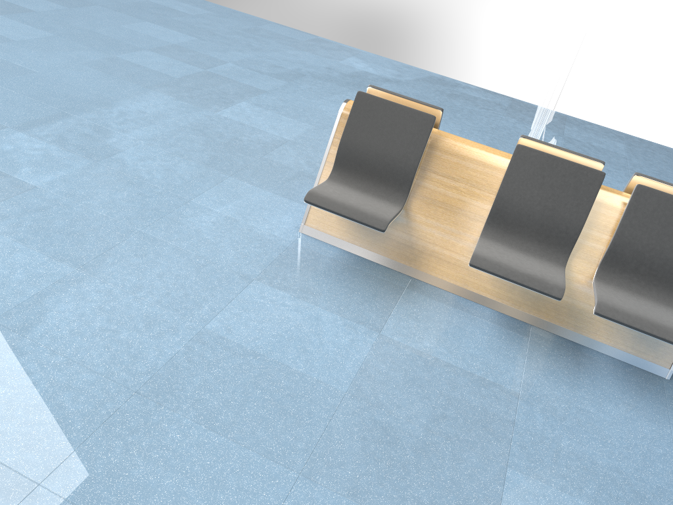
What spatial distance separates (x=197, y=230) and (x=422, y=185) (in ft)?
4.45

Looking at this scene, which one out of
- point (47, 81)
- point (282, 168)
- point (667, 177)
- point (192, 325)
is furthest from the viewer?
point (667, 177)

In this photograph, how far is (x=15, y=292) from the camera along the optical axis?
105 inches

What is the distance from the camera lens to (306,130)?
523 cm

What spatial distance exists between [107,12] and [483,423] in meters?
6.86

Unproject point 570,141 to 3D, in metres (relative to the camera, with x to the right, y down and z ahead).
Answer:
(2.71, -1.28, 6.75)

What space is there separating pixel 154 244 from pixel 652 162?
5.96 m

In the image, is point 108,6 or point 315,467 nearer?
point 315,467

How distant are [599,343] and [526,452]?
1060 millimetres

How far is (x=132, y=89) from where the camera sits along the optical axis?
515 cm

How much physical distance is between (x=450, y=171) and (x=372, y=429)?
1.62 m

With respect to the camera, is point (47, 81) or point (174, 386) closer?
point (174, 386)

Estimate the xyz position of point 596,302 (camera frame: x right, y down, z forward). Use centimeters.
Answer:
(130, 25, 293)

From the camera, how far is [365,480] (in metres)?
2.22

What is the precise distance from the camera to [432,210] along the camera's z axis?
11.3ft

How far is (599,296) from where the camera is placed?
9.74ft

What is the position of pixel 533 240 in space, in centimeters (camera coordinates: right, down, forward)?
(111, -7, 327)

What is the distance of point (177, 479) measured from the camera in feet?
6.75

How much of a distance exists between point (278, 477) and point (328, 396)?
0.48 metres

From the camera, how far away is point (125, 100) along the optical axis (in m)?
4.90

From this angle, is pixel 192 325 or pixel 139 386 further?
pixel 192 325

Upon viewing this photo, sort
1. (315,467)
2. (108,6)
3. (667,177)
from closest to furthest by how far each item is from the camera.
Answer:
(315,467)
(667,177)
(108,6)

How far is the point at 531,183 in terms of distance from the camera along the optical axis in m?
3.21
